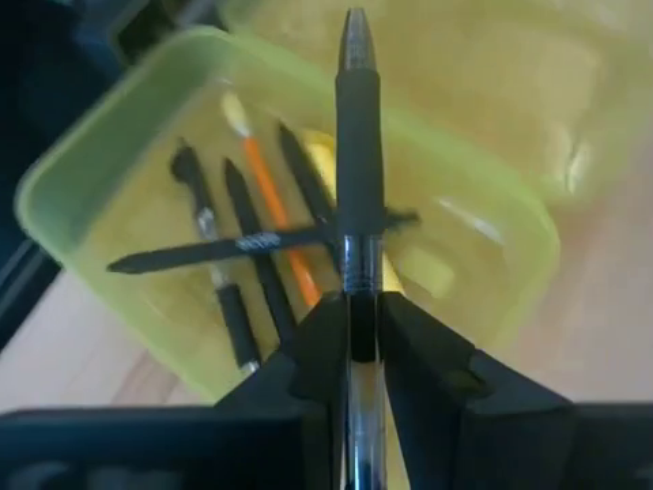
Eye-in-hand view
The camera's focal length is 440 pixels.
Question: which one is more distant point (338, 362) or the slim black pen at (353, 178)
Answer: slim black pen at (353, 178)

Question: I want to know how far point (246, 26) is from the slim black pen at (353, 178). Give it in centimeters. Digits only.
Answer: 21.3

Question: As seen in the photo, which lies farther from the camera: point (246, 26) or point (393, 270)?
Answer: point (246, 26)

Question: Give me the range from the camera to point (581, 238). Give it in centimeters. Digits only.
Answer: 20.3

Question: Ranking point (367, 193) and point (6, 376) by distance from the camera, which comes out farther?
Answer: point (6, 376)

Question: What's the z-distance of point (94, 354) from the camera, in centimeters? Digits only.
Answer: 21.3

